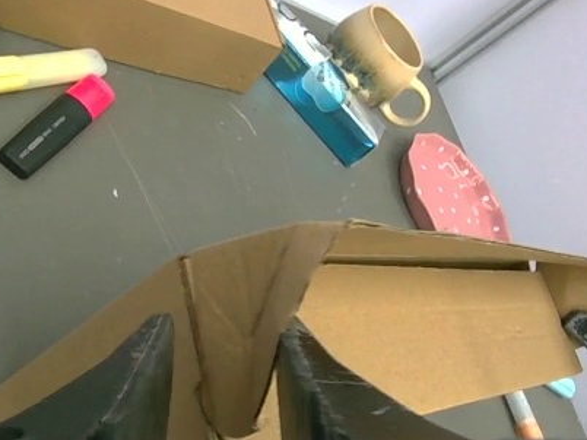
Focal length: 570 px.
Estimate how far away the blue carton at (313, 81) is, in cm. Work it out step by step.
Actual size ≈ 5.8 cm
Edges: (289, 103), (334, 65)
Size in pixels = √((334 − 289)² + (103 − 65)²) = 59 px
Distance = focal length × actual size ÷ size in pixels = 570 × 5.8 ÷ 59 = 56.0 cm
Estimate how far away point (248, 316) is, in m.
0.140
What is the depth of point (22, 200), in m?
0.357
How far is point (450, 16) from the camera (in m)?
0.825
